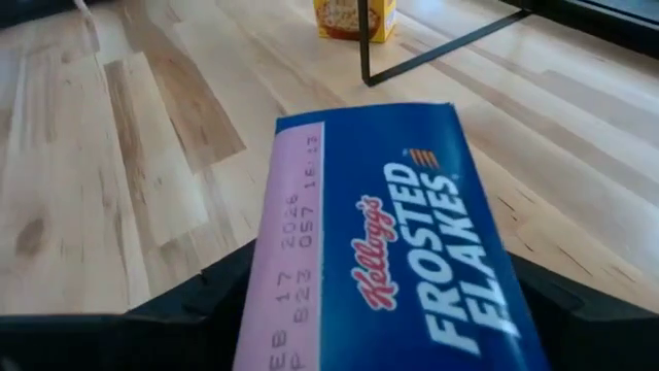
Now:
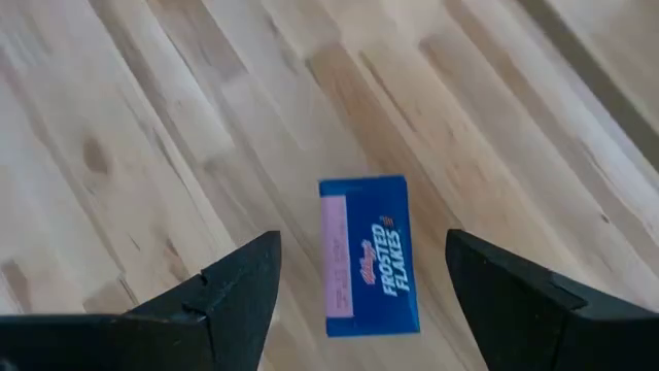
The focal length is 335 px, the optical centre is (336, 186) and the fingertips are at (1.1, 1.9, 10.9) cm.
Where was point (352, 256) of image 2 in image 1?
[332, 233]
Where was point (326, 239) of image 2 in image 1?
[273, 200]
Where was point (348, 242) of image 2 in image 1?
[323, 203]
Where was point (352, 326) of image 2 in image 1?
out of view
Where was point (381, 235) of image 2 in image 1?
[409, 184]
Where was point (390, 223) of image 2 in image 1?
[430, 161]
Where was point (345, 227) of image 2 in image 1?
[318, 172]
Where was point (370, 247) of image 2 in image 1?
[379, 211]
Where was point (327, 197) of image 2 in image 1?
[289, 130]
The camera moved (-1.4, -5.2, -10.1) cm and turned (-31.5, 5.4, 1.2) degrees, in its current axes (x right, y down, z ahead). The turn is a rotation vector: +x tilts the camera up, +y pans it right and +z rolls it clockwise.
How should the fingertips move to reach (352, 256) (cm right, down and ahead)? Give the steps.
Same point in image 1: (332, 233)
Lens distortion: small
Corrected for the turn = (332, 233) rotated by (31.5, -5.4, -1.2) degrees = (297, 40)
Parallax in y = 40 - 256 = -216 px
Pixels from centre = 40 - 186 = -146 px
Depth = (focal length * move down - pixels from centre * move ahead) / parallax = (335 * (-5.2) - (-146) * (-10.1)) / (-216) = (-1742 - 1474.6) / (-216) = -3216.6 / (-216) = 14.9 cm
Right of the camera = (x - centre x) * depth / focal length = (352 - 336) * 14.9 / 335 = 0.7 cm
Down from the camera = (y - centre y) * depth / focal length = (256 - 186) * 14.9 / 335 = 3.1 cm
From the fingertips = (right, down, depth) - fingertips = (0.7, 3.1, 14.9) - (1.1, 1.9, 10.9) = (-0.4, 1.2, 4.0) cm
Would the fingertips close on that exact spot? no
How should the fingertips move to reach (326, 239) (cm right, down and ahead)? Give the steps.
Same point in image 1: (273, 200)
Lens distortion: small
Corrected for the turn = (273, 200) rotated by (31.5, -5.4, -1.2) degrees = (225, -1)
Parallax in y = -1 - 239 = -240 px
Pixels from centre = -1 - 186 = -187 px
Depth = (focal length * move down - pixels from centre * move ahead) / parallax = (335 * (-5.2) - (-187) * (-10.1)) / (-240) = (-1742 - 1888.7) / (-240) = -3630.7 / (-240) = 15.1 cm
Right of the camera = (x - centre x) * depth / focal length = (326 - 336) * 15.1 / 335 = -0.5 cm
Down from the camera = (y - centre y) * depth / focal length = (239 - 186) * 15.1 / 335 = 2.4 cm
From the fingertips = (right, down, depth) - fingertips = (-0.5, 2.4, 15.1) - (1.1, 1.9, 10.9) = (-1.6, 0.5, 4.2) cm
Would the fingertips close on that exact spot? no
